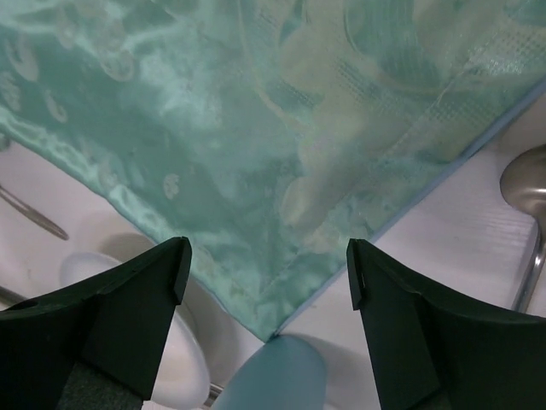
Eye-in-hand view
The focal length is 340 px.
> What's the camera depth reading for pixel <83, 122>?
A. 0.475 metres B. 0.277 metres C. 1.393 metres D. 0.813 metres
B
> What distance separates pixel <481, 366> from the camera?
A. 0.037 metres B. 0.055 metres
B
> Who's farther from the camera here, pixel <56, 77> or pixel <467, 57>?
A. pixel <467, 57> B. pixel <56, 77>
B
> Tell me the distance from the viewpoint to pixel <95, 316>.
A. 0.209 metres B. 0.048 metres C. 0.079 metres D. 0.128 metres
C
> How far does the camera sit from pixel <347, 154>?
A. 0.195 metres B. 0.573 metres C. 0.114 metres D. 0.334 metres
A
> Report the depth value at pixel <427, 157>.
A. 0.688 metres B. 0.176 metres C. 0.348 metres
B
